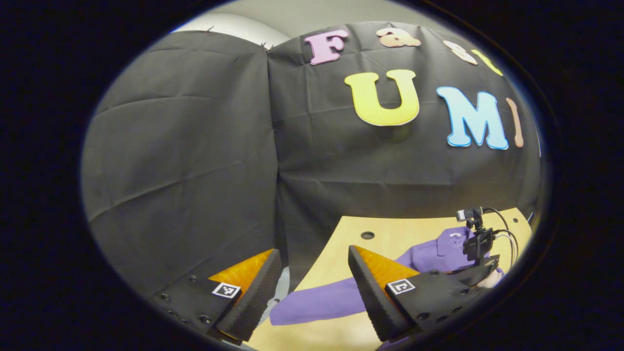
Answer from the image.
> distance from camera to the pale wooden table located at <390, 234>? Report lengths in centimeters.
57.1 centimeters
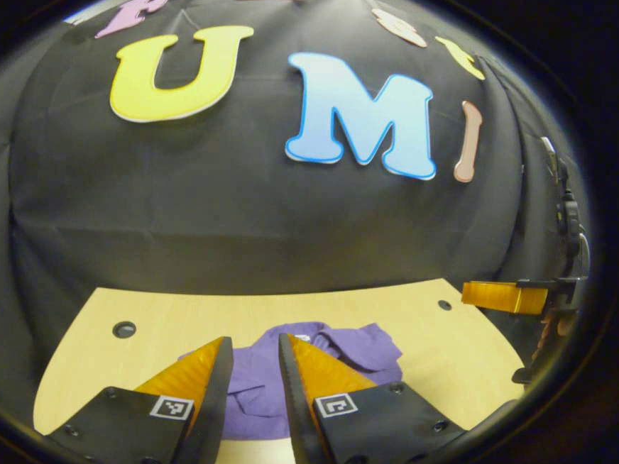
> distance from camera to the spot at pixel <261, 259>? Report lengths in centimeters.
54.8 centimeters
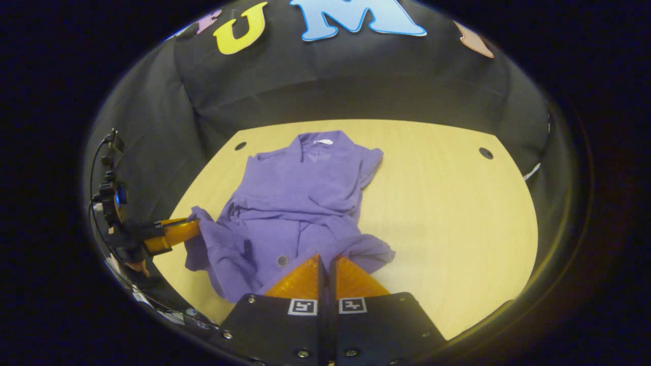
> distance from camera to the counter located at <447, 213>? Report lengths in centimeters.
24.8 centimeters
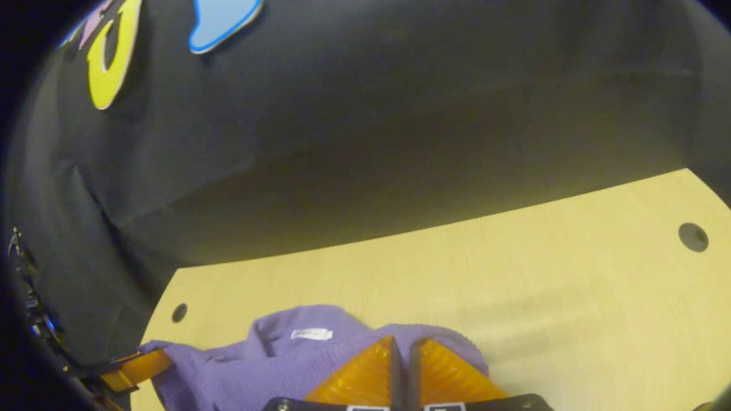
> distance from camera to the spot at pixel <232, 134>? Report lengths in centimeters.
31.1 centimeters
